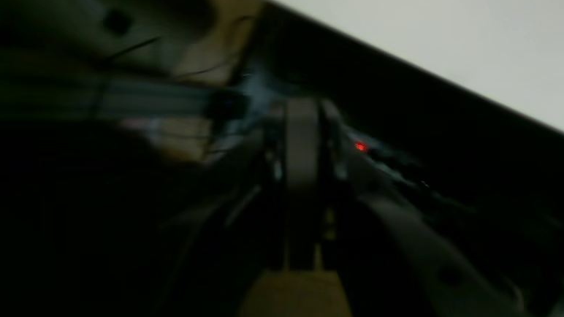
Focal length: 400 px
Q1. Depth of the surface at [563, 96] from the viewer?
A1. The depth is 162mm.

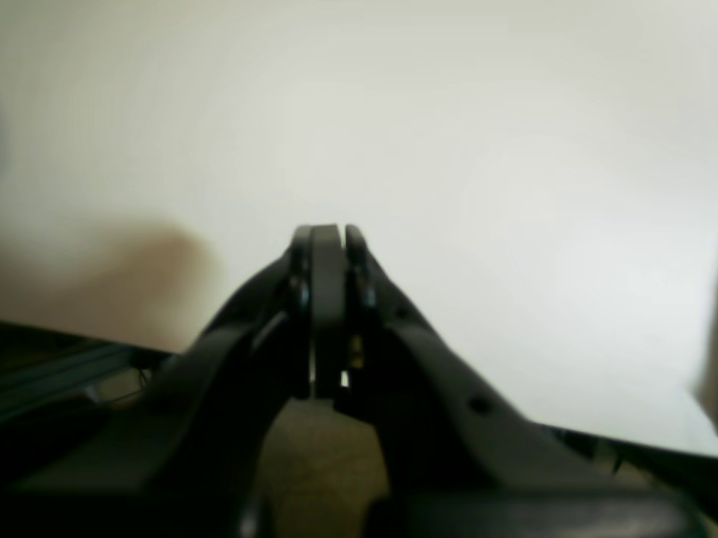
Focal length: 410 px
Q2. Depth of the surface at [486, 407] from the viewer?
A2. The depth is 64mm.

